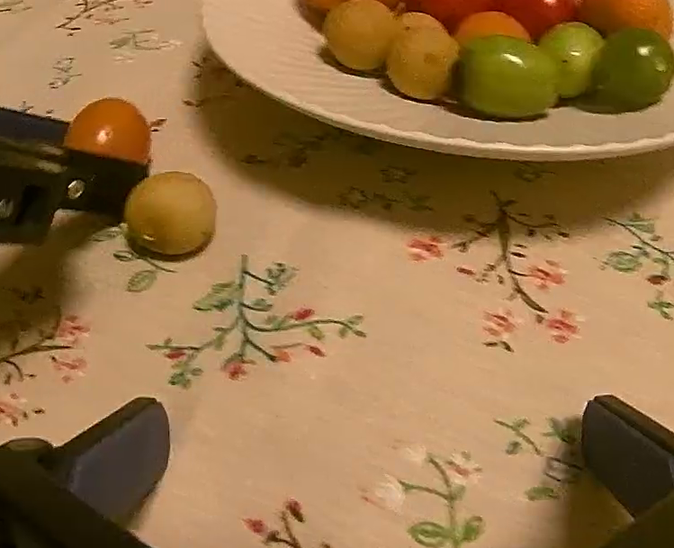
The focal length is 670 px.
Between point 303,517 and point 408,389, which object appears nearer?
point 303,517

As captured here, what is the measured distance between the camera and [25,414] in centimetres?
16.4

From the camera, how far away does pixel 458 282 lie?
18.4cm

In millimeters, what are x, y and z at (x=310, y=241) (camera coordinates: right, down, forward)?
(-8, -9, 196)

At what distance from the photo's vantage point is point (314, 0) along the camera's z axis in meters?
0.238

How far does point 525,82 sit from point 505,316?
7.4 centimetres

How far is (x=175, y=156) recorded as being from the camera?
230 millimetres

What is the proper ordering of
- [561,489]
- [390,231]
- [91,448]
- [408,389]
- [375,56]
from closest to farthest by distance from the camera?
[91,448] < [561,489] < [408,389] < [390,231] < [375,56]

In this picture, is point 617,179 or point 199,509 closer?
point 199,509

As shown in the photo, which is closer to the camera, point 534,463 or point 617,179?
point 534,463

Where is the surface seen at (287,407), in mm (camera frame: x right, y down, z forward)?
(-12, 32, 160)

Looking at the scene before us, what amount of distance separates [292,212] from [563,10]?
12.9 cm

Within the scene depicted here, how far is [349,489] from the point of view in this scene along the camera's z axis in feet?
0.476

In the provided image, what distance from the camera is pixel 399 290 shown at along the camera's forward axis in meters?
0.182

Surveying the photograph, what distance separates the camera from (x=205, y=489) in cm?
14.7

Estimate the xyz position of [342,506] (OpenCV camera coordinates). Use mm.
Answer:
(1, 51, 142)

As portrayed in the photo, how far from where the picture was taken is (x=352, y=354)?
6.68 inches

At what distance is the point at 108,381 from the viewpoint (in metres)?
0.170

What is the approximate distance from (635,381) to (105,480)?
128mm

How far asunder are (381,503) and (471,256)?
79 mm

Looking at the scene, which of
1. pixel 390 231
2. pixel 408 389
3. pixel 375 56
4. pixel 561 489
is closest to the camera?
pixel 561 489

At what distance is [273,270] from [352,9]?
96 mm

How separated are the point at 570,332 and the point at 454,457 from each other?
1.94 inches
